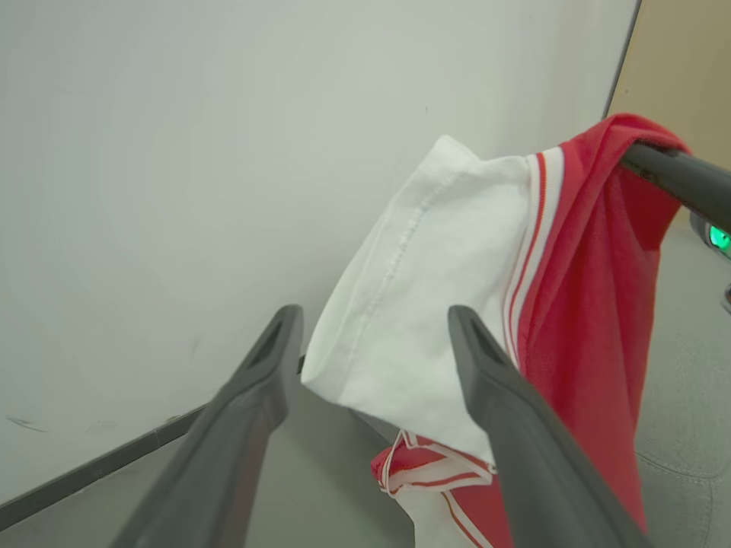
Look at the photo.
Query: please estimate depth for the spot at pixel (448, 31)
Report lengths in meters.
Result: 0.817
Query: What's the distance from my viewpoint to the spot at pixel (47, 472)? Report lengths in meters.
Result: 0.604
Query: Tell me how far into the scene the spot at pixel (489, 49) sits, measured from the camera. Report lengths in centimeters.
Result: 94.3
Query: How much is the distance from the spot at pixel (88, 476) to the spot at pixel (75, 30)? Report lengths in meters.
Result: 0.690
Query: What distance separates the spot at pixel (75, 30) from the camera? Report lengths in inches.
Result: 16.7
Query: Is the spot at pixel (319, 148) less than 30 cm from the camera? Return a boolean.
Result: false
